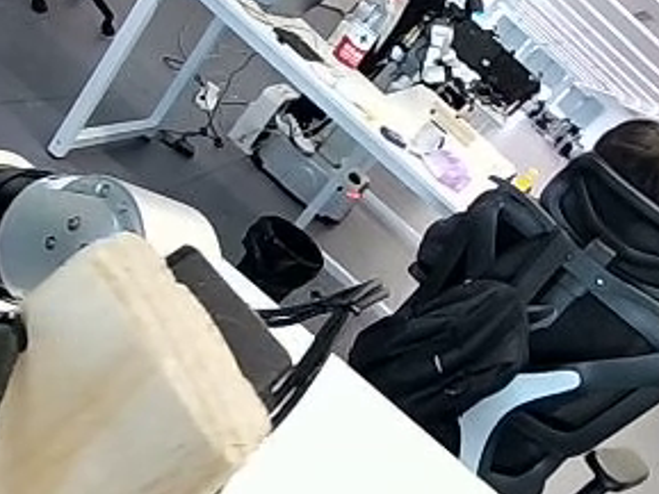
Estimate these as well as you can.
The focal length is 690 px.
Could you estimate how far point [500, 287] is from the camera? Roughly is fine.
123 centimeters
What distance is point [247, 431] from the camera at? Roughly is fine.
11 centimeters
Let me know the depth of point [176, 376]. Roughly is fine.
10 centimeters
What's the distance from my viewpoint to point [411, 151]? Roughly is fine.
185 centimeters
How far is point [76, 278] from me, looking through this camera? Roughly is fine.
11 centimeters
